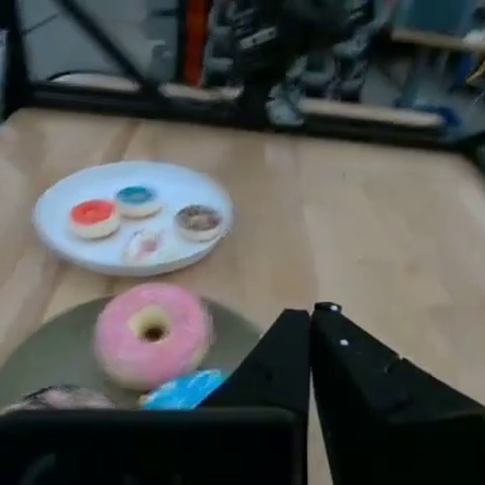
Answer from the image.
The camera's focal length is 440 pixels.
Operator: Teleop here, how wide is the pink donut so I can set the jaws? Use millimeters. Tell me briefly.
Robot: 83 millimeters wide.
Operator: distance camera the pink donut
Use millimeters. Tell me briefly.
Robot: About 323 millimeters from the camera.
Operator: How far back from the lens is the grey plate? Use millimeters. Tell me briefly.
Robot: Roughly 308 millimeters.
